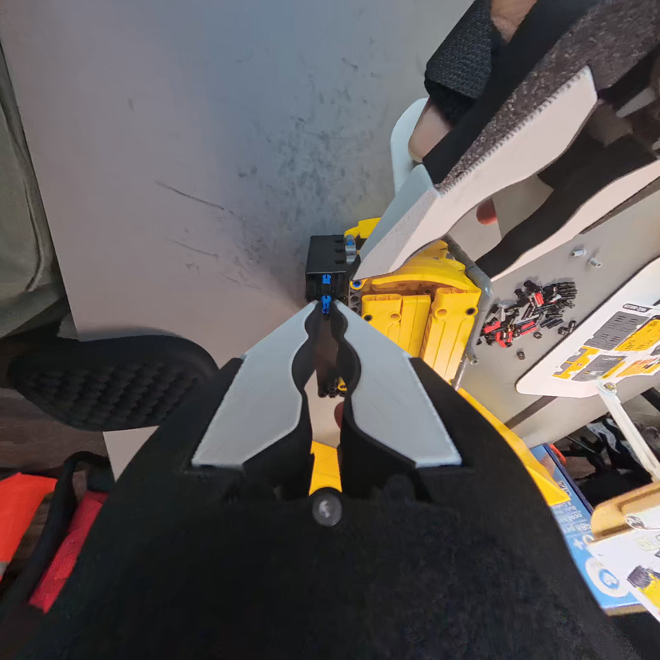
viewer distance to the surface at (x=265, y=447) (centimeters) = 6.6
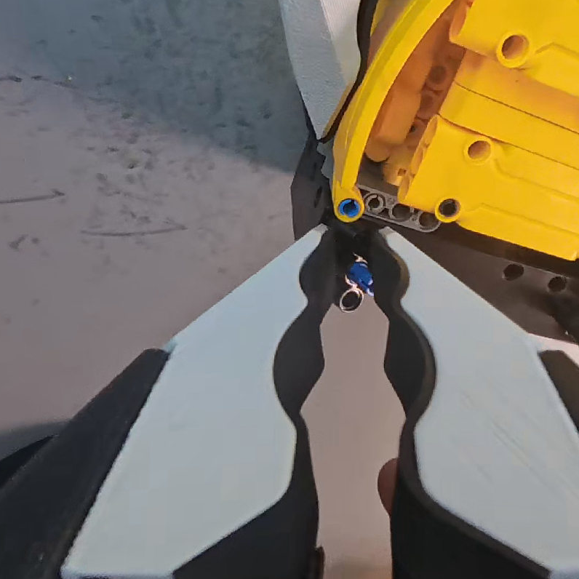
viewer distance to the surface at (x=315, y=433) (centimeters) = 27.4
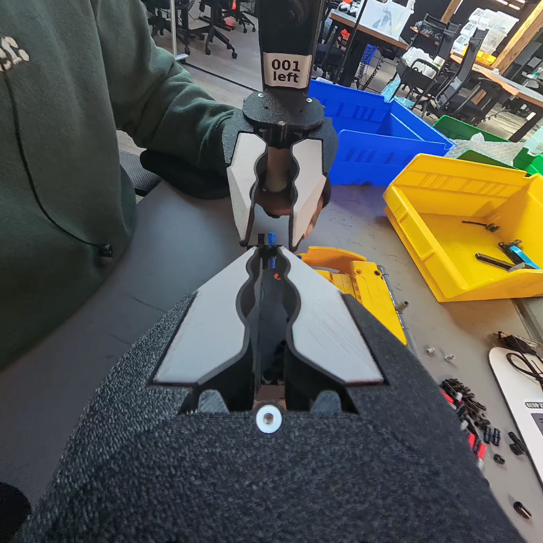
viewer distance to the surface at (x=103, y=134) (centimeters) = 21.0
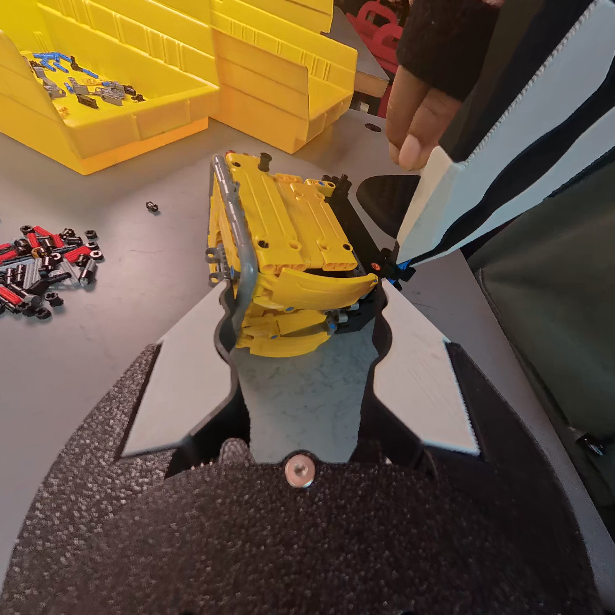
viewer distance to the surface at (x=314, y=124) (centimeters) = 35.6
